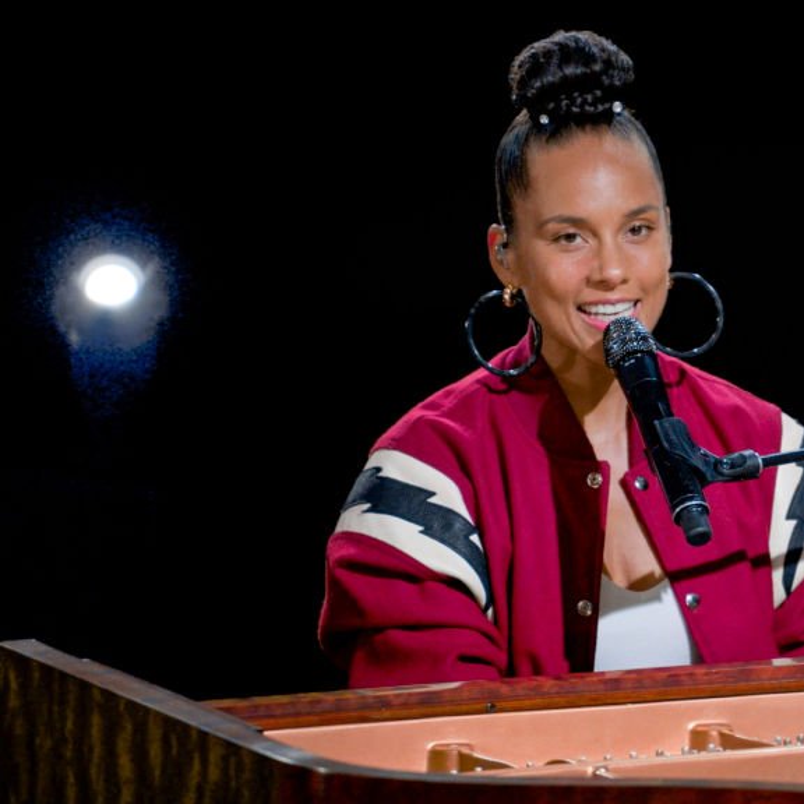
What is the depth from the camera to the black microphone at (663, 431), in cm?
975.2
